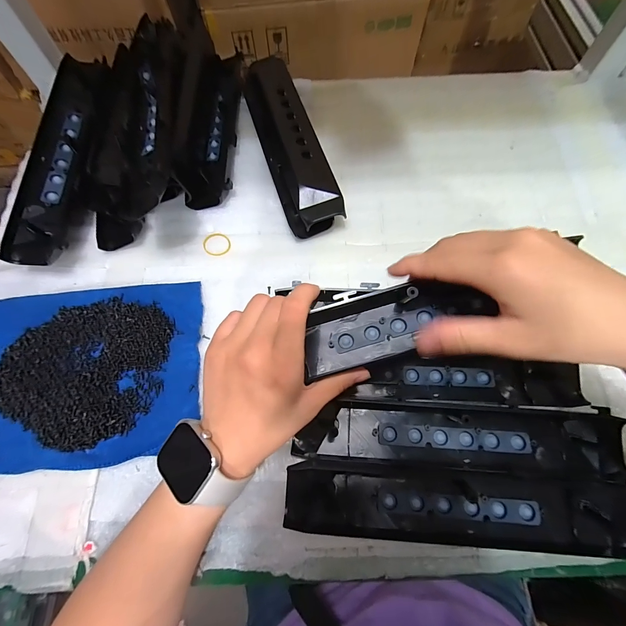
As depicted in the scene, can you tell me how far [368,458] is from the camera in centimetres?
27.1

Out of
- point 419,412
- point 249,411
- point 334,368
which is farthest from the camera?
point 419,412

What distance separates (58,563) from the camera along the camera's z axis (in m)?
0.254

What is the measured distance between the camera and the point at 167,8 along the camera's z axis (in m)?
0.863

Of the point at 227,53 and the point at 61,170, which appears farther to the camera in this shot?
the point at 227,53

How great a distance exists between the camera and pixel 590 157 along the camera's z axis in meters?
0.394

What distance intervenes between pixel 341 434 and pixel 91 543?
0.222 m

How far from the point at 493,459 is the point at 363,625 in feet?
0.736

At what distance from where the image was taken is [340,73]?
2.856 feet

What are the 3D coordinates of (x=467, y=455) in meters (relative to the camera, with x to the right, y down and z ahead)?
(0.131, 0.121, 0.272)

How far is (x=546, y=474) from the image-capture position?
26.7 centimetres

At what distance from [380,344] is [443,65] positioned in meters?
1.072

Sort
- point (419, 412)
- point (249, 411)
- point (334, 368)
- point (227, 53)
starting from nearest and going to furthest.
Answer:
point (249, 411) < point (334, 368) < point (419, 412) < point (227, 53)

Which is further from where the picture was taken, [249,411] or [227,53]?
[227,53]

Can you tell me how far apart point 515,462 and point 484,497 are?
4.1 cm

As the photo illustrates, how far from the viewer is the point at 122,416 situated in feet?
0.946

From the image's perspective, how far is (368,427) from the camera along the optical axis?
28.3cm

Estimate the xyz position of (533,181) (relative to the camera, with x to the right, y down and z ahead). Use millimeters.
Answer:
(266, -159, 385)

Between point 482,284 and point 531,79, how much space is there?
1.555ft

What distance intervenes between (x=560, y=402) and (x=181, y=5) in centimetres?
136.2

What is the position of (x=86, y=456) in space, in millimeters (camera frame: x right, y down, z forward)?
(-195, 124, 274)

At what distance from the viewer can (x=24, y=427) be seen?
0.924 feet

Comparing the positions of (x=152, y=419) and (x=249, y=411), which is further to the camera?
(x=152, y=419)
